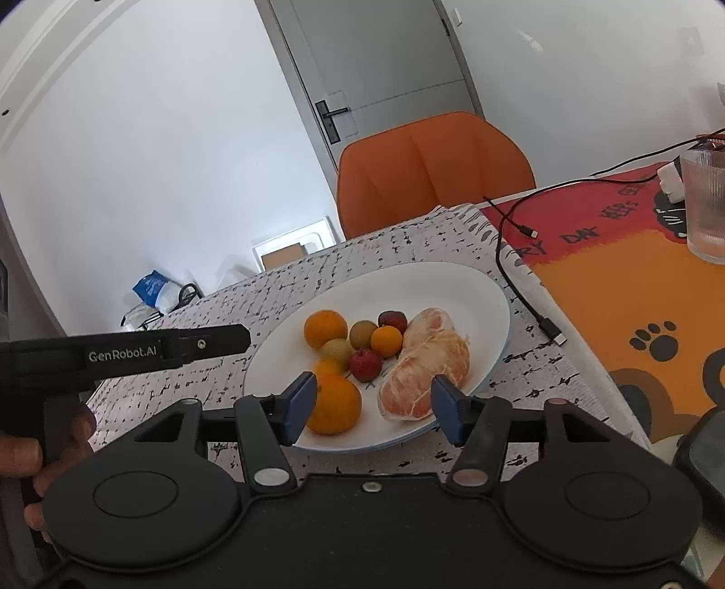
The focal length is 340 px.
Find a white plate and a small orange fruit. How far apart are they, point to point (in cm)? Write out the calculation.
White plate: at (474, 301), depth ≈ 25.0 cm
Small orange fruit: at (386, 342), depth ≈ 25.2 cm
Gap in the image plane ≈ 7.4 cm
Depth gap = 25.2 - 25.0 = 0.2 cm
Straight-line distance = √(gap in the image plane² + depth gap²) = √(7.4² + 0.2²) = 7.4 cm
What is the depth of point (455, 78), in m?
1.414
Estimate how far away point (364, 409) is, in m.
0.225
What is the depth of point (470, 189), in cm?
76.8
